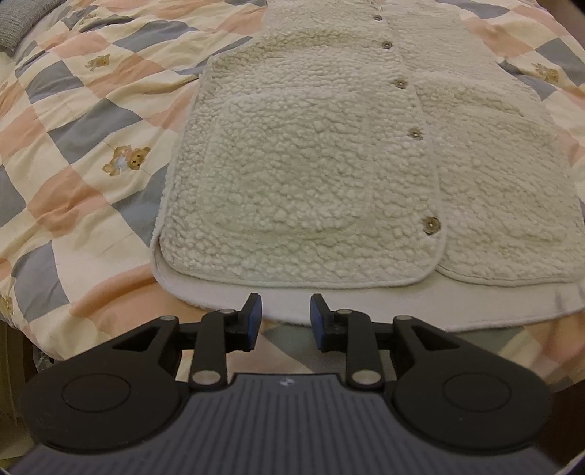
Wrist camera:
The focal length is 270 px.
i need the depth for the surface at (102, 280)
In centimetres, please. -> 24.0 centimetres
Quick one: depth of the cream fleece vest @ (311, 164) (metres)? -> 0.218 metres
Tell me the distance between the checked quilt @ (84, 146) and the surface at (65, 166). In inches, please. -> 1.7 inches
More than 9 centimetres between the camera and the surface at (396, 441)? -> no
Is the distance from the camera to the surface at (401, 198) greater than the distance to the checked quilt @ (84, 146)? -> no
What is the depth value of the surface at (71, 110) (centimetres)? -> 34.7 centimetres
